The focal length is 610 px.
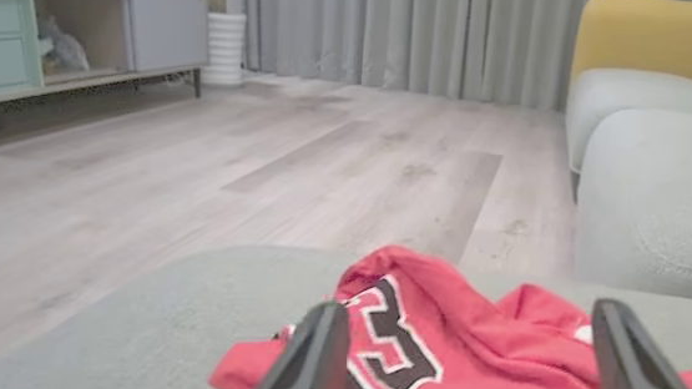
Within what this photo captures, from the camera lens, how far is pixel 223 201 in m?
1.709

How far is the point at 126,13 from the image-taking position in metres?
2.528

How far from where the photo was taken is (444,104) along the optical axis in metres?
3.405

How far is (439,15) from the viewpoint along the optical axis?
3.626 meters

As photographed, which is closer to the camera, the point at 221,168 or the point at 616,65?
the point at 221,168

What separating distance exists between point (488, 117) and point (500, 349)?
9.712 ft

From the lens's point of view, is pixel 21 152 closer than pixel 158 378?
No

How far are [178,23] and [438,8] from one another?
1510 mm

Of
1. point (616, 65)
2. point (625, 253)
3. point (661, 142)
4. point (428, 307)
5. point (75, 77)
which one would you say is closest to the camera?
point (428, 307)

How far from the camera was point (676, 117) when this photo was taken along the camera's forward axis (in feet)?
4.263

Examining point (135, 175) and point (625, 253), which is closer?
point (625, 253)

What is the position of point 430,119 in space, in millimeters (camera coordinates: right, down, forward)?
(412, -360, 2966)

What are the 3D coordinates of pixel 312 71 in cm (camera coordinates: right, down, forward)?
(-18.2, -73.8, 394.1)

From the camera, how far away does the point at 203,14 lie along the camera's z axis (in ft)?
9.676

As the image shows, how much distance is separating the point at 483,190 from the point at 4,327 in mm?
1314

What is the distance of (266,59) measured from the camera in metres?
4.005

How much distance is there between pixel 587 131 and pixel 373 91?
198.0cm

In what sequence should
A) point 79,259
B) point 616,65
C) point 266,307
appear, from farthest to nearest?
point 616,65 > point 79,259 > point 266,307

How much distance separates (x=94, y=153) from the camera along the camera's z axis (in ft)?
6.783

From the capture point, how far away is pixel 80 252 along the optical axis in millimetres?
1377

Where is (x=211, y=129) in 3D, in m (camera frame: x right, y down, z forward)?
(-0.492, -0.239, 2.495)

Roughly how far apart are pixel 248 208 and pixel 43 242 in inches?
18.16

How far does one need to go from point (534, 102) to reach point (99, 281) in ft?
9.485
